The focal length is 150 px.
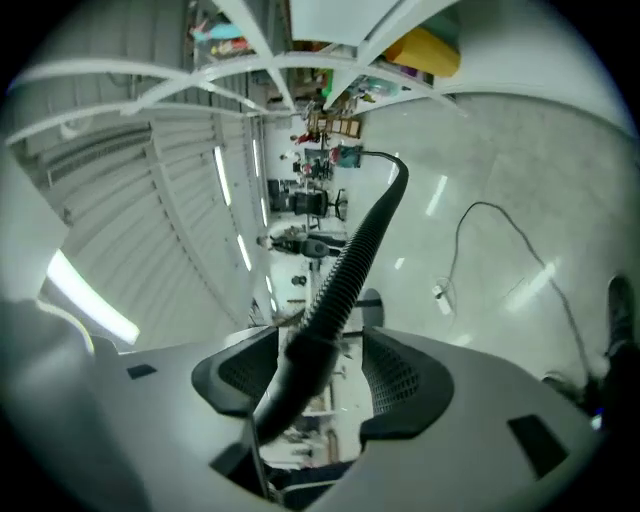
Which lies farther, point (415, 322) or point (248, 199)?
point (248, 199)

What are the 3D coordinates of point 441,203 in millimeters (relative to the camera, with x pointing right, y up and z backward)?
(757, 307, -741)

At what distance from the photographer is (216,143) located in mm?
2687

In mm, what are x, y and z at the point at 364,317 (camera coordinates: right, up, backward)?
(632, -836, -1862)

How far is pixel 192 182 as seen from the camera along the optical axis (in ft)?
7.283

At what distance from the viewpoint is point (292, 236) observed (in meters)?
2.454

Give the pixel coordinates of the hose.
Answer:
(350,261)

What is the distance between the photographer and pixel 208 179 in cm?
271.7

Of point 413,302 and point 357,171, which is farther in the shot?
point 357,171

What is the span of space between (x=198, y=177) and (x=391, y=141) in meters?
3.309

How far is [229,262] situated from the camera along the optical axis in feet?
13.086

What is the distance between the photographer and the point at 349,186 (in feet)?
8.718

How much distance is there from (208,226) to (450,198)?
3.910m

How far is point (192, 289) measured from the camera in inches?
94.46

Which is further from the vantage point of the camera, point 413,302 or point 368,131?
point 368,131

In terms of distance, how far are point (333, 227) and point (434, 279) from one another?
3430 millimetres

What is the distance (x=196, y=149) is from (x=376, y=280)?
149.07 inches

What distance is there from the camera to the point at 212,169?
2807mm
